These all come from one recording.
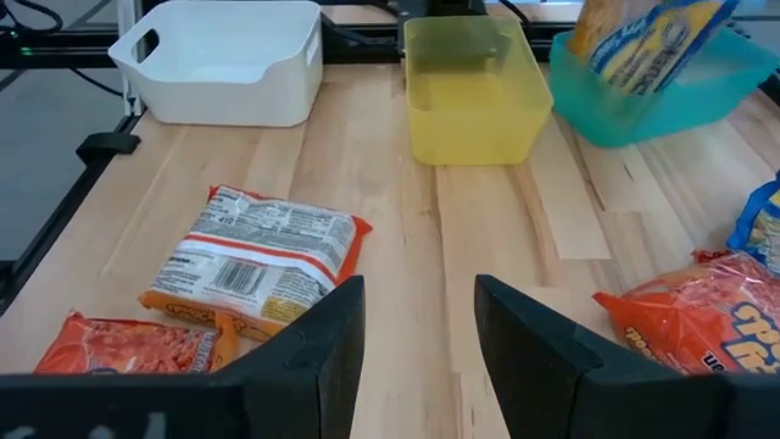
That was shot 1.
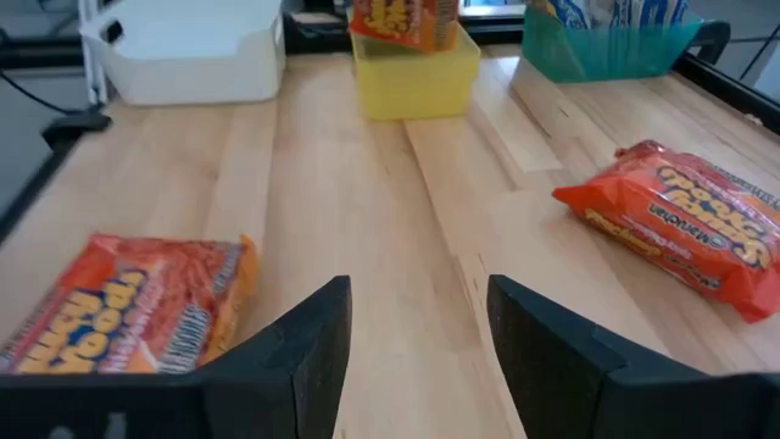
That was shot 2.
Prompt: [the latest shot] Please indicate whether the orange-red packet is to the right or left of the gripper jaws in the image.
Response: right

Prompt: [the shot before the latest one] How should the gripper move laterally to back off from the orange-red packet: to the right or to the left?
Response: right

